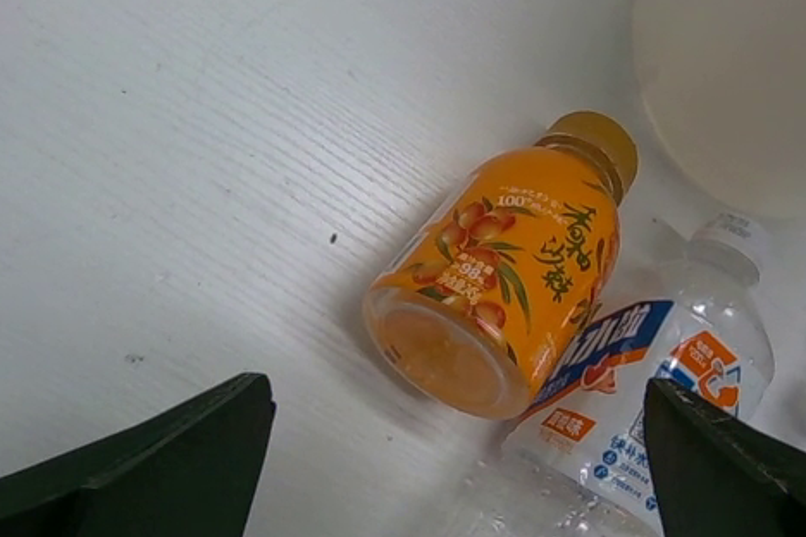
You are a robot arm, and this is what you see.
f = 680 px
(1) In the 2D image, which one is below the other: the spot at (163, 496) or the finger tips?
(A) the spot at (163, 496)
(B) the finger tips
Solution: A
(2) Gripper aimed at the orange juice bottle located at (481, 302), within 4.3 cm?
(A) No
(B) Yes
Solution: B
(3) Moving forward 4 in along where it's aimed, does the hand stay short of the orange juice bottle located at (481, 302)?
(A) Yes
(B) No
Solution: B
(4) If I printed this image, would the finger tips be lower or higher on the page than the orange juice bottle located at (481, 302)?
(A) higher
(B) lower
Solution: B
